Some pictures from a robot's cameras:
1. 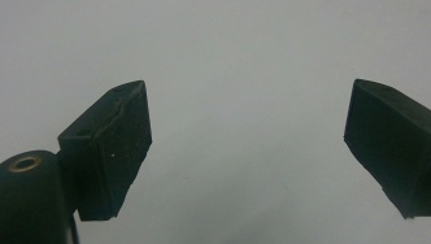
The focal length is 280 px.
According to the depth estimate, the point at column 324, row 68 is 8.7 in from the camera.
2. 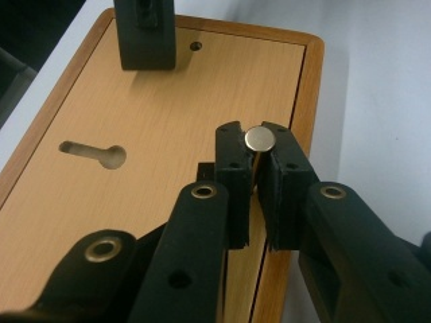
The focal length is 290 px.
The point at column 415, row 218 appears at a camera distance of 3.9 in.
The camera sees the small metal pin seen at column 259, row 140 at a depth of 3.7 in.
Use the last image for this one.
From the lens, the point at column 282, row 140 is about 3.7 in away.
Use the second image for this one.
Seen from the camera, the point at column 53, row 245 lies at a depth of 4.2 in.
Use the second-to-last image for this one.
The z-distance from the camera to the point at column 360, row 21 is 10.3 in.
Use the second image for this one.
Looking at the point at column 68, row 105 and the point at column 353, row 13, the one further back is the point at column 353, row 13.
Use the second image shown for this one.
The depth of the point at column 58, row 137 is 5.2 in.
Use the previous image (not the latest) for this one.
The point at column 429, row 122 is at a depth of 2.8 in.
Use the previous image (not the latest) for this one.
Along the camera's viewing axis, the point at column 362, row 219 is 5.8 in out.
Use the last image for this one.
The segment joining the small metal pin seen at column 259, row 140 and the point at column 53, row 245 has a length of 3.3 in.
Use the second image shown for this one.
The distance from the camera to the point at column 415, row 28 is 5.3 in.
